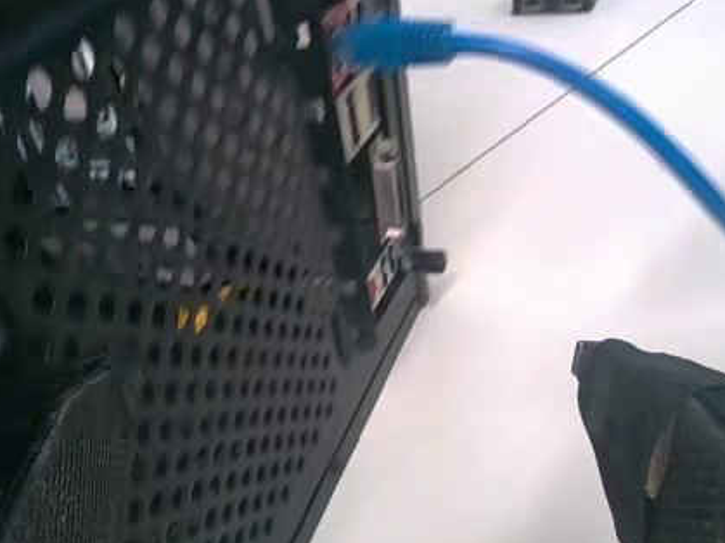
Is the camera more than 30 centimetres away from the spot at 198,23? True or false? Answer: false
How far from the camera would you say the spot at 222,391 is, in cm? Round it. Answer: Close to 15 centimetres.
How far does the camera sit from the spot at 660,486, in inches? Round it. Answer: The depth is 3 inches.
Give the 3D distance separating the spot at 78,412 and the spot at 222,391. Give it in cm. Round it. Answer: Around 8 centimetres.
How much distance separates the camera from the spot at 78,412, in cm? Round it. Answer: About 8 centimetres from the camera.
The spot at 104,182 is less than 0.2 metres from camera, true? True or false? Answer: true
